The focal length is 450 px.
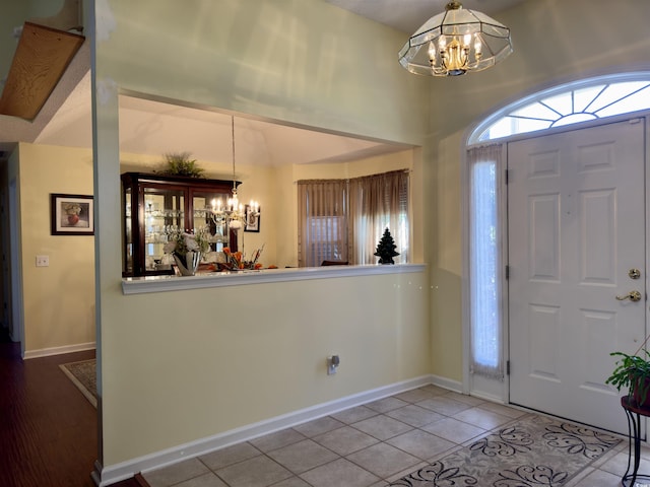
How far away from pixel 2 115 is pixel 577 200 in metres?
4.89

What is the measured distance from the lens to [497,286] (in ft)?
12.3

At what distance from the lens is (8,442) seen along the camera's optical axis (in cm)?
304

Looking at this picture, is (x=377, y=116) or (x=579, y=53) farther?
(x=377, y=116)

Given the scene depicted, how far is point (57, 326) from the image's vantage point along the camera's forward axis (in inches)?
210

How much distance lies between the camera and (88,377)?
4434mm

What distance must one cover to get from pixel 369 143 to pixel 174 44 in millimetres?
2863

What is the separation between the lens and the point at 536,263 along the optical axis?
3506 millimetres

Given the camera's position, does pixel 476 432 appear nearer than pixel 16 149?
Yes

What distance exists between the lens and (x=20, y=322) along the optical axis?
537cm

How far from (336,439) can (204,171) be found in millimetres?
4450

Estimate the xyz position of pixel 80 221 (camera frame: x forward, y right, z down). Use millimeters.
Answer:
(5441, -2974, -266)

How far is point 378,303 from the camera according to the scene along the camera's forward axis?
3936 mm

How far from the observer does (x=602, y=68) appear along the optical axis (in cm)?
307

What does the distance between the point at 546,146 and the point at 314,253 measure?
3.58m

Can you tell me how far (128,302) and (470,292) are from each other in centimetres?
277

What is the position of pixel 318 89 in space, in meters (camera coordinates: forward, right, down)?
(3.49, -0.05, -1.20)

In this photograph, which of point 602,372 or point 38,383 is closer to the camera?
point 602,372

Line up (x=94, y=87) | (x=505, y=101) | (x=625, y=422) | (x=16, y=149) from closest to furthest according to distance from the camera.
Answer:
(x=94, y=87) → (x=625, y=422) → (x=505, y=101) → (x=16, y=149)

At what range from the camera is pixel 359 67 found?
377 cm

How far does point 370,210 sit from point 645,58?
3.39 meters

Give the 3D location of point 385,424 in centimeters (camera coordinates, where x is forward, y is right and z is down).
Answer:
(332, 45, 135)

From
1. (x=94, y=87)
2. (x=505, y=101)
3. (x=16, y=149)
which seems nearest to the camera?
(x=94, y=87)
